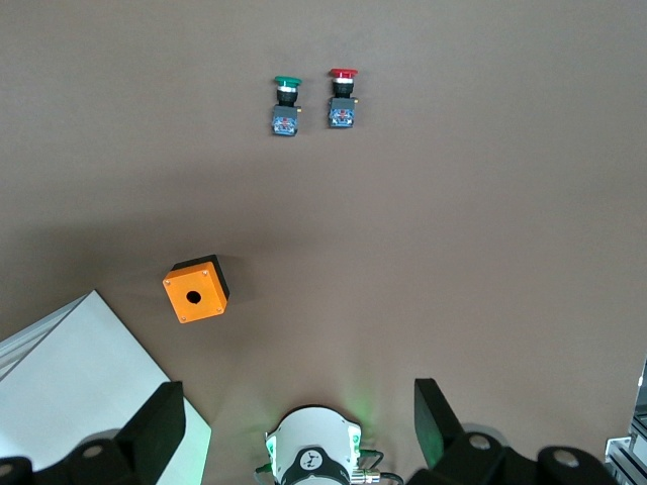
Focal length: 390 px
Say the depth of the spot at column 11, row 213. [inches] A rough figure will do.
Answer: 23 inches.
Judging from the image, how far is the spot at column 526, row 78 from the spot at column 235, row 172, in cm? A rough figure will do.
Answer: 46 centimetres.
